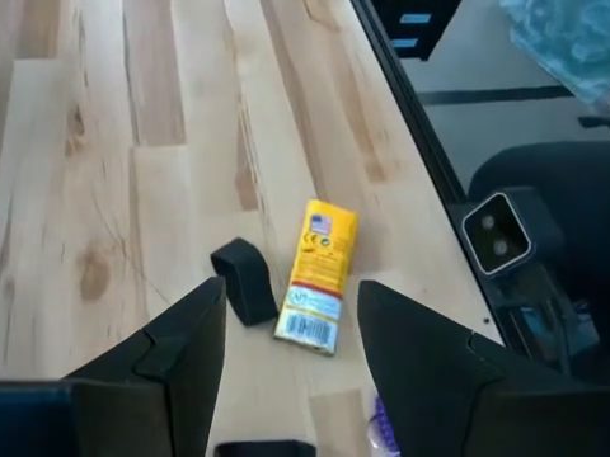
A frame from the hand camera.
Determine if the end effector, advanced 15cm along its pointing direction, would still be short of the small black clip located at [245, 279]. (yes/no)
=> no
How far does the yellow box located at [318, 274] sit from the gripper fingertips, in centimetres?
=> about 14.5cm
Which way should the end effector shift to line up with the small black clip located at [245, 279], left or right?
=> left
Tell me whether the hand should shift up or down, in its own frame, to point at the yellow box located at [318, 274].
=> down
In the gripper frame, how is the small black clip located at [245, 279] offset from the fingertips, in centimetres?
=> left 1.5cm, then down 5.3cm, then forward 12.0cm
